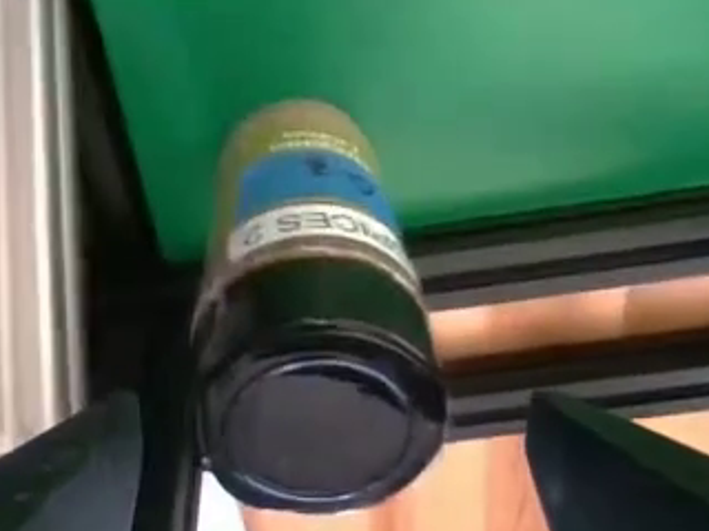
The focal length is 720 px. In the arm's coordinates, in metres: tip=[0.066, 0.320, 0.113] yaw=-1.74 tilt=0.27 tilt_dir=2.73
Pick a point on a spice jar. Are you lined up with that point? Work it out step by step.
Spice jar: at (306, 237)
Where the gripper would land: (345, 376)
Gap right in the picture: about -0.008 m
Gap up in the picture: about 0.009 m
Picture right, in the arm's axes = (cos(yaw), sin(yaw)) = (cos(-1.74), sin(-1.74)) = (-0.168, -0.986)
Picture up, in the arm's axes = (-sin(yaw), cos(yaw)) = (0.986, -0.168)
Move = gap right * picture right + gap up * picture up = -0.008 * (-0.168, -0.986) + 0.009 * (0.986, -0.168) = (0.010, 0.006) m
Goal = tip + move = (0.066, 0.320) + (0.010, 0.006) = (0.076, 0.326) m
Distance to move = sqrt(0.010^2 + 0.006^2) = 0.012 m
Lined up (within 0.02 m)? 0.012 < 0.02, so yes
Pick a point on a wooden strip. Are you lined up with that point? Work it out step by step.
Wooden strip: at (623, 313)
Where the gripper would land: (345, 376)
Gap right in the picture: about 0.096 m
Gap up in the picture: about -0.061 m (measured in the arm's xy plane; from this camera angle, the point appears above the landing spot)
Picture right, in the arm's axes = (cos(yaw), sin(yaw)) = (cos(-1.74), sin(-1.74)) = (-0.168, -0.986)
Picture up, in the arm's axes = (-sin(yaw), cos(yaw)) = (0.986, -0.168)
Move = gap right * picture right + gap up * picture up = 0.096 * (-0.168, -0.986) + (-0.061) * (0.986, -0.168) = (-0.076, -0.084) m
Goal = tip + move = (0.066, 0.320) + (-0.076, -0.084) = (-0.010, 0.236) m
Distance to move = sqrt((-0.076)^2 + (-0.084)^2) = 0.113 m
Lined up (within 0.02 m)? 0.113 >= 0.02, so no
